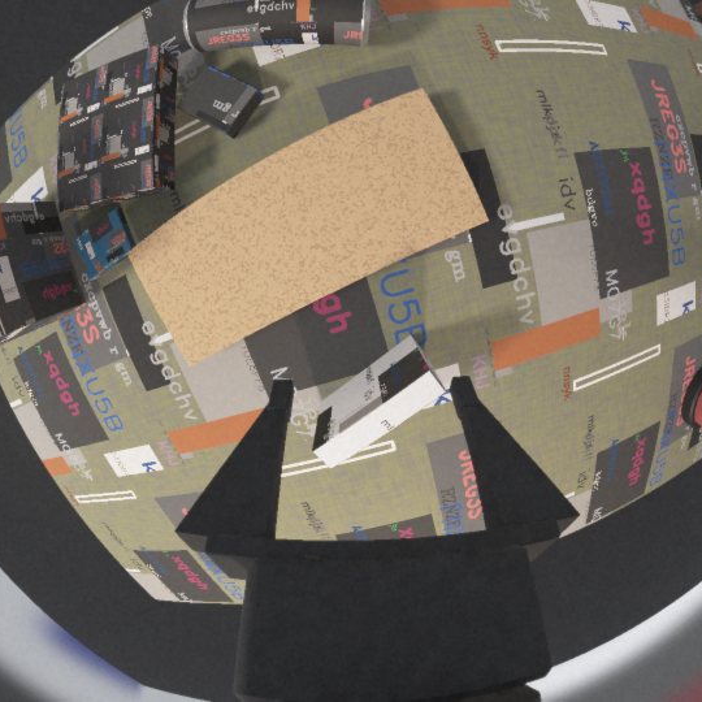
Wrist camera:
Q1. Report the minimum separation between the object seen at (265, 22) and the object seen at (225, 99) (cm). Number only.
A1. 1.3

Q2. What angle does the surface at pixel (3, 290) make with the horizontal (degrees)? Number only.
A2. 90

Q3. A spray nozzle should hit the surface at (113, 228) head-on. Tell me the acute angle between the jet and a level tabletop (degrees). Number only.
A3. 89

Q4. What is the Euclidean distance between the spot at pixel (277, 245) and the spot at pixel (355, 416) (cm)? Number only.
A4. 12.8

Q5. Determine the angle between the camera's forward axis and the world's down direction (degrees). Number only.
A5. 19

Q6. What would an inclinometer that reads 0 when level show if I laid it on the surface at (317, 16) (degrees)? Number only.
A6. 41

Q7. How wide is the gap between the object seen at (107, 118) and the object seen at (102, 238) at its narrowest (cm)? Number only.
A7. 0.5

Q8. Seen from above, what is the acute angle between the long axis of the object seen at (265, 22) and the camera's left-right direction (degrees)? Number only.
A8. 5

